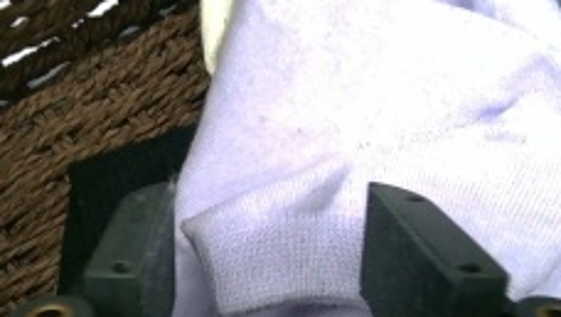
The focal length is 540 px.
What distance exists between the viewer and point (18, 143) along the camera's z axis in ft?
0.542

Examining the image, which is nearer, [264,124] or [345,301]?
[345,301]

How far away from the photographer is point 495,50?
13.2 centimetres

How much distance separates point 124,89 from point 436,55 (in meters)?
0.096

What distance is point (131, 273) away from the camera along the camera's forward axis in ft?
0.228

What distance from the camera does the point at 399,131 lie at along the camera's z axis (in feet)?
0.417

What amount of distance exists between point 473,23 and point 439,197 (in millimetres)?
43

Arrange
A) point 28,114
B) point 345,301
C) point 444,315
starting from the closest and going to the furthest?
point 444,315 → point 345,301 → point 28,114

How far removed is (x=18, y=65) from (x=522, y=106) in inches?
5.91

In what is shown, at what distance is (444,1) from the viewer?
0.140 metres

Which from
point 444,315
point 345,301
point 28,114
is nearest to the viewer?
point 444,315

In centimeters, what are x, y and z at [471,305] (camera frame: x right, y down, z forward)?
(2.4, 1.9, 7.1)

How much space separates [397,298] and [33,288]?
4.49 inches

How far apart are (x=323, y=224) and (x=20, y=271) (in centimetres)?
9.7

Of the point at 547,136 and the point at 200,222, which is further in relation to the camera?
the point at 547,136

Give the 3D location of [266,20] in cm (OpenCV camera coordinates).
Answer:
(-0.4, -3.3, 13.2)

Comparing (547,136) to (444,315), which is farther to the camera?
(547,136)

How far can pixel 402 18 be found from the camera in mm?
133

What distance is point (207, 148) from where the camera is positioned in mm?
123

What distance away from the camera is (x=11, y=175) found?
0.530 ft

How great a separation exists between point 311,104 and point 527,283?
0.060 meters

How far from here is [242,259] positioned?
0.108 m

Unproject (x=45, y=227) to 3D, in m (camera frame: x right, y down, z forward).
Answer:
(-0.073, 0.021, 0.156)
